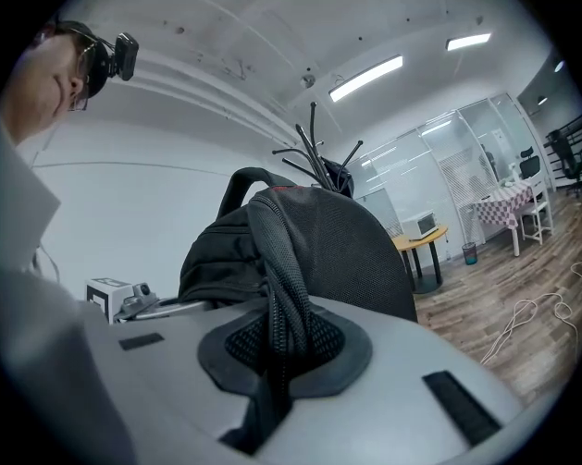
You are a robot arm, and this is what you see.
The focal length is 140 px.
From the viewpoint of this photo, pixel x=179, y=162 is 39.7 inches away.
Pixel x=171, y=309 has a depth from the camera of 4.6 inches.
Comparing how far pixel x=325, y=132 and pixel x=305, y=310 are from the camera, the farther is pixel x=325, y=132.
